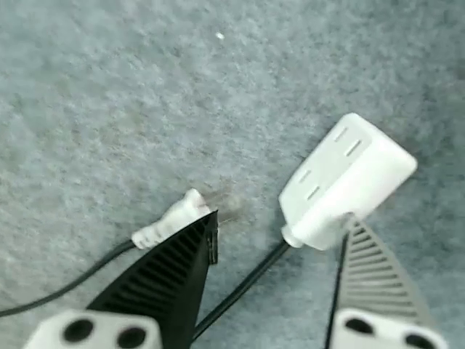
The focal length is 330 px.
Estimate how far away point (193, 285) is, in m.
0.102
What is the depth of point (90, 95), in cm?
13.3
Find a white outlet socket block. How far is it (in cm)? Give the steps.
Position in the image: (348, 182)
Opposite edges: (296, 239), (386, 135)
Size in pixels = √((386 - 296)² + (239 - 135)²) = 138 px
Physical size ≈ 5.1 cm
Distance = focal length · physical size / size in pixels = 330 · 5.1 / 138 = 12.2 cm
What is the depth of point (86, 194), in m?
0.152
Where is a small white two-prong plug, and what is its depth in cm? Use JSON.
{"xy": [174, 219], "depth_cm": 14.7}
